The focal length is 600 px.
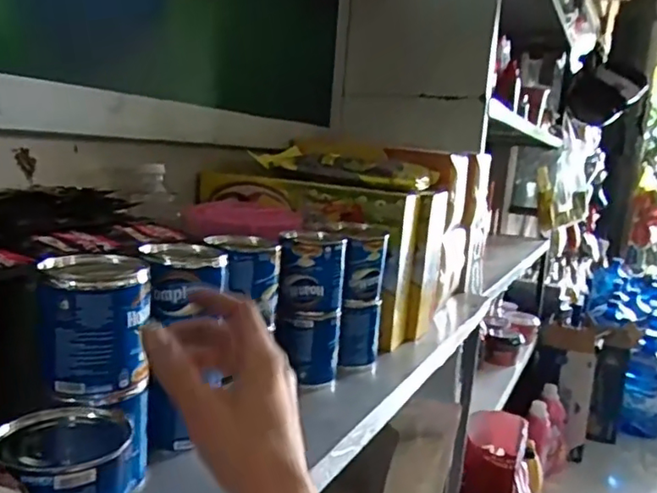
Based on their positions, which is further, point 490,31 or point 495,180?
point 495,180

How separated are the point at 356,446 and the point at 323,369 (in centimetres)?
10.9

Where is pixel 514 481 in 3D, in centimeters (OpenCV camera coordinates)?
(40.2, 50.8, 130.0)

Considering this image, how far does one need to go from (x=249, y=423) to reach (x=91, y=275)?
162 millimetres

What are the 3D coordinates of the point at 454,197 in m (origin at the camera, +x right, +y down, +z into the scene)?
(0.202, -0.078, 0.963)

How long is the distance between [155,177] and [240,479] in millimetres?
502

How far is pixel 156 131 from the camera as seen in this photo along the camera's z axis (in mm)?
764

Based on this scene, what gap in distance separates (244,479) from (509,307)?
2416 mm

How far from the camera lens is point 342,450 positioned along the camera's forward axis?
0.523 m

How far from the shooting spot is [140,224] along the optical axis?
0.591 m

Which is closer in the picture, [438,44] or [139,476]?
[139,476]

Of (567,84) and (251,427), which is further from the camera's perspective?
(567,84)

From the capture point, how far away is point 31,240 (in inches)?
18.80

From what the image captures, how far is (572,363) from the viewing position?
261.8cm

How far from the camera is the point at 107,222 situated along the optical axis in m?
0.566

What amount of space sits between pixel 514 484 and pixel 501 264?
98.0 centimetres

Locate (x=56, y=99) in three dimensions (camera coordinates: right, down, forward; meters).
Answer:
(-0.271, -0.146, 0.589)

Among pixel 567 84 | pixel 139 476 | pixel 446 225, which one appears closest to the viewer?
pixel 139 476

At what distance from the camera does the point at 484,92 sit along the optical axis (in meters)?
1.076

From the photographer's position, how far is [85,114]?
625mm

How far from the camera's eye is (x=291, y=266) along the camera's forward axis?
613mm

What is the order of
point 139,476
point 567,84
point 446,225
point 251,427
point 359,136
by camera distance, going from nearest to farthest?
point 251,427 → point 139,476 → point 446,225 → point 359,136 → point 567,84

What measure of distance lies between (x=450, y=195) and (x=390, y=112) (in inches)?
12.18
